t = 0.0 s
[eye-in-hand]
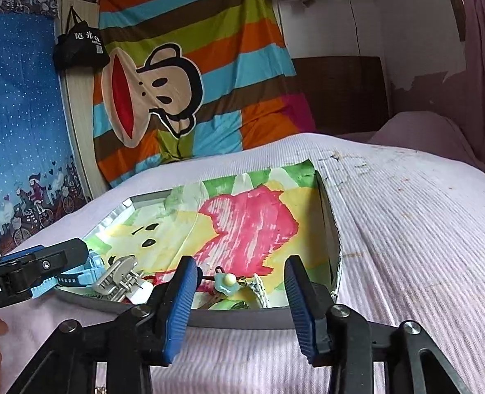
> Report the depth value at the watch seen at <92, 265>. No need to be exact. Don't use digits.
Twenty-five centimetres
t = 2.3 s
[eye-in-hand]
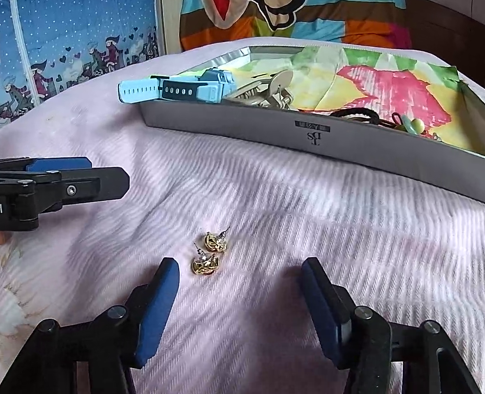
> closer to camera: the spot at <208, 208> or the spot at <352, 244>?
The spot at <352, 244>
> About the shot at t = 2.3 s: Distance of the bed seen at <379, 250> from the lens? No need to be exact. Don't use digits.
Eleven centimetres
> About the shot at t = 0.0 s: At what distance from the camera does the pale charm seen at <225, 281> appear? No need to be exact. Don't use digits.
Twenty-one centimetres
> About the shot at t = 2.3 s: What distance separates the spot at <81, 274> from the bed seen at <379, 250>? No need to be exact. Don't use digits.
Sixteen centimetres
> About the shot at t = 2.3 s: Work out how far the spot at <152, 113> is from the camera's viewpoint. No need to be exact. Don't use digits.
Twenty-two centimetres
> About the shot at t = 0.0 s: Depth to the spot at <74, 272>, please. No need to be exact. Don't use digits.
Twenty-three centimetres
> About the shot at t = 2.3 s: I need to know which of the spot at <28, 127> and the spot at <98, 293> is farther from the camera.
The spot at <28, 127>
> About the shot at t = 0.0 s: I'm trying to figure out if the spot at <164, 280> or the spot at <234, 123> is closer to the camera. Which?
The spot at <164, 280>
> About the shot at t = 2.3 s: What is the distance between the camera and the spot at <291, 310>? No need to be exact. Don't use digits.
Ten centimetres
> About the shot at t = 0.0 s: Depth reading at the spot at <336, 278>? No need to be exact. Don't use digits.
Seventeen centimetres
